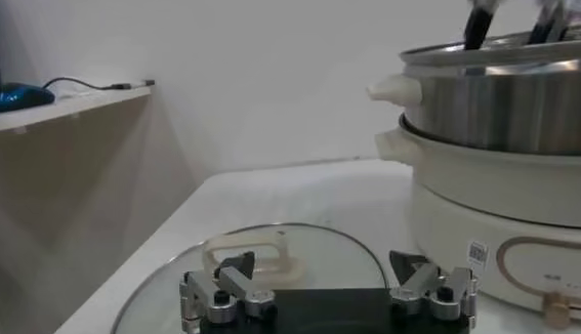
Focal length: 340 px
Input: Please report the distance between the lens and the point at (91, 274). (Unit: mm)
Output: 892
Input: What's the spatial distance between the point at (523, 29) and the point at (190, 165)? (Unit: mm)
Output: 708
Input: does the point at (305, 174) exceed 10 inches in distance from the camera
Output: Yep
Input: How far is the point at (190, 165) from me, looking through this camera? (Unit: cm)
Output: 76.8
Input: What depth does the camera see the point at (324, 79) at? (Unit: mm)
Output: 672
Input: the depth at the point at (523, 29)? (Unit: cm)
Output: 58.3
